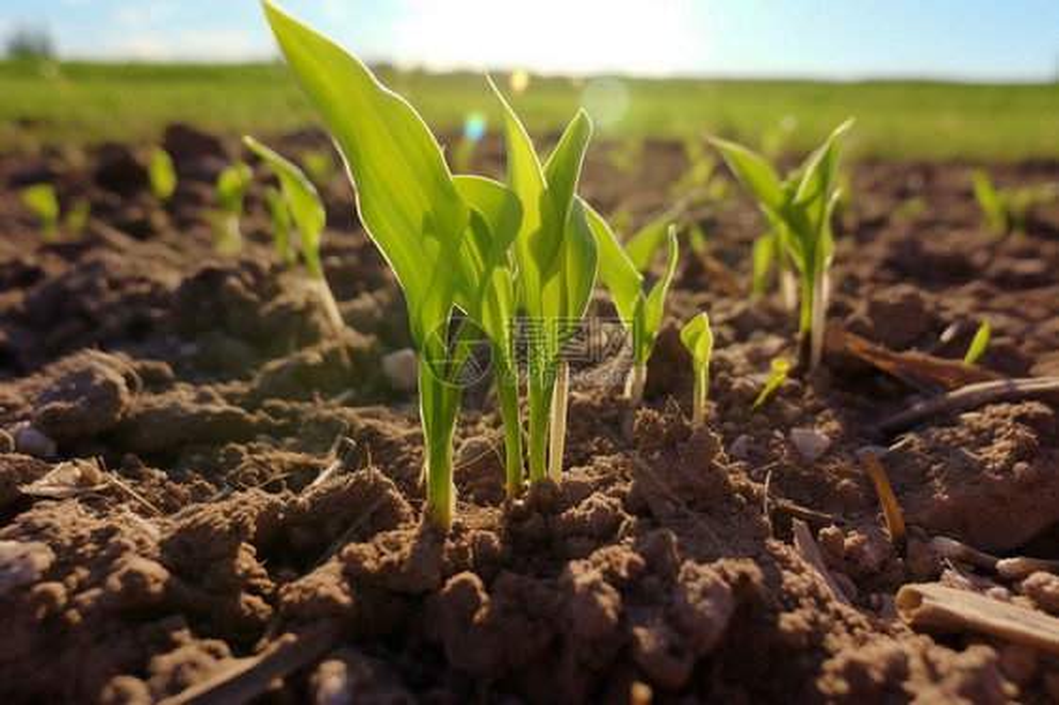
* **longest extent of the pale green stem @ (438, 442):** 48 mm.
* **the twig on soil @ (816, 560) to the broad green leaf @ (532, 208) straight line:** 132 mm.
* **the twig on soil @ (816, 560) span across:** 4 mm.
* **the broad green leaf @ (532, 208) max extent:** 64 mm.
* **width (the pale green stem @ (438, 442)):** 7 mm.
